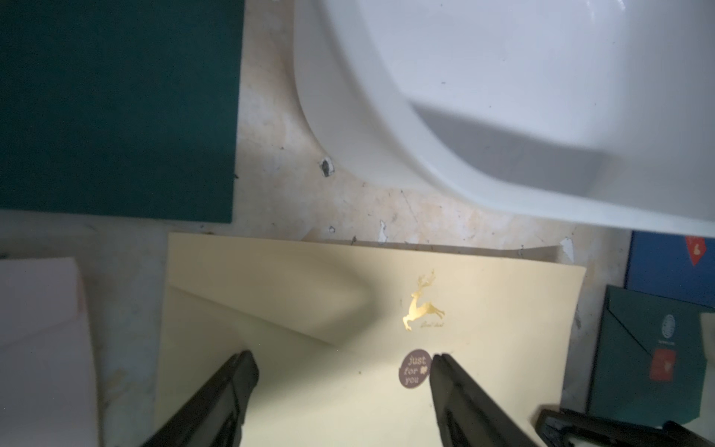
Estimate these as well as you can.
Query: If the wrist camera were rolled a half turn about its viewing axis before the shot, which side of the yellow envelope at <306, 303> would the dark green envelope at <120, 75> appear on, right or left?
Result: right
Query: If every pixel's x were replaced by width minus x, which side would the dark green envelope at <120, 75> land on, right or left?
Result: right
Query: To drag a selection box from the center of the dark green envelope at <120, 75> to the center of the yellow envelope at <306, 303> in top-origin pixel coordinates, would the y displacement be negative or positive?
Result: positive
